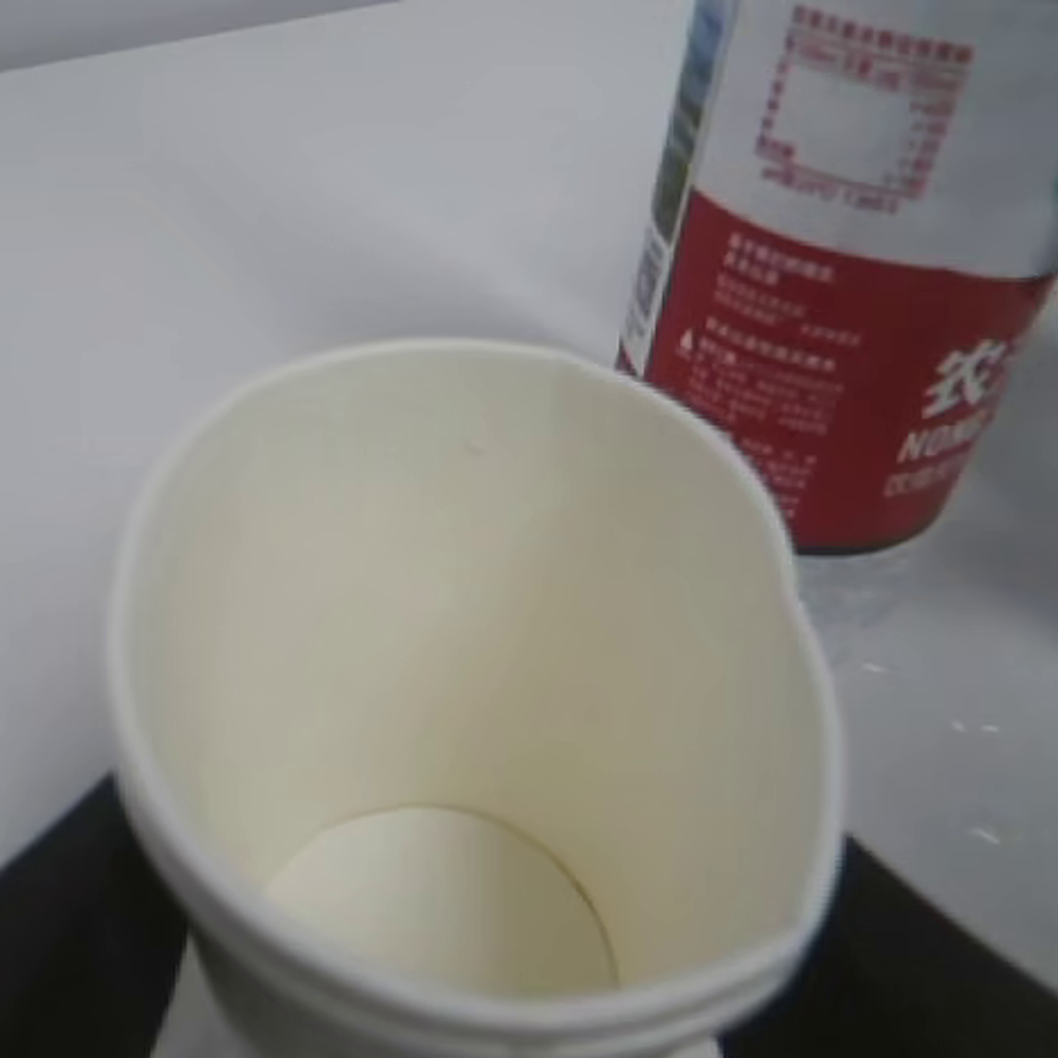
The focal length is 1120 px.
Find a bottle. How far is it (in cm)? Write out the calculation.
Position in the image: (868, 342)
Edge pixels: (652, 203), (1049, 292)
Size in pixels = √((1049 − 652)² + (292 − 203)²) = 407 px
Actual size ≈ 5.5 cm
Distance from the camera = focal length × actual size / size in pixels = 1120 × 5.5 / 407 = 15.1 cm
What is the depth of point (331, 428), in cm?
11.8
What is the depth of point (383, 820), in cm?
16.1
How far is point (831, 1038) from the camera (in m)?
0.086
